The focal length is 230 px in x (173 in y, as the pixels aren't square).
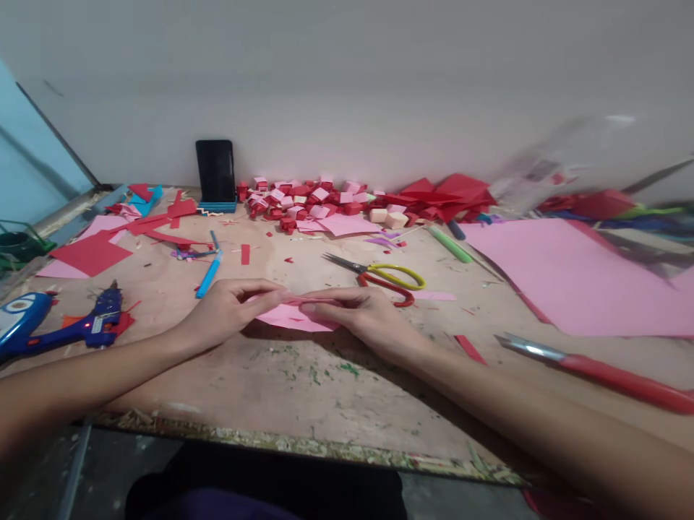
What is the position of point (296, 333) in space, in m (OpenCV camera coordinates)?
(-0.063, 0.126, 0.295)

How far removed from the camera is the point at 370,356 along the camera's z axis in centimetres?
30.6

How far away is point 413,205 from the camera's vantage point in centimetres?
57.1

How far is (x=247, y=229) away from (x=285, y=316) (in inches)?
10.71

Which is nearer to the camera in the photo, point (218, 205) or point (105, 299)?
point (105, 299)

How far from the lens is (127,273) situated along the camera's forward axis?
277 millimetres

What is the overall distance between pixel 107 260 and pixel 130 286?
101 mm

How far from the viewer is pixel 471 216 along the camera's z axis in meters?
0.636

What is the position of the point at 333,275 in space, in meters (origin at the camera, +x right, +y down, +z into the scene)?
(-0.023, 0.034, 0.392)

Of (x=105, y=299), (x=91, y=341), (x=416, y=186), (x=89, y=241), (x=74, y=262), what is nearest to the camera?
(x=91, y=341)

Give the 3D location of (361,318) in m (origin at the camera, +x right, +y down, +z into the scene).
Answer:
(0.013, 0.079, 0.261)

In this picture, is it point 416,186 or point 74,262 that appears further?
point 416,186

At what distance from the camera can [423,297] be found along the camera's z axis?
0.409m

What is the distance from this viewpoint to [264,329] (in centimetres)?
28.7

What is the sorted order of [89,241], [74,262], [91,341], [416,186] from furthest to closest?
[416,186] → [89,241] → [74,262] → [91,341]

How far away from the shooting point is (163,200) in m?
0.438

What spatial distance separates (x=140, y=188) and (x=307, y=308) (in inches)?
21.61

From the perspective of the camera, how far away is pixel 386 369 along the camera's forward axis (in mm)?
302

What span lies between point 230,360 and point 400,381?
0.192 meters

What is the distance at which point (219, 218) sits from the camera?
17.11 inches

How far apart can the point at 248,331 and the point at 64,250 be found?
15.92 inches

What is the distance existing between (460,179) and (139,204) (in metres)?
0.718

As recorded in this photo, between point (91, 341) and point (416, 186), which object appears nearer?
point (91, 341)
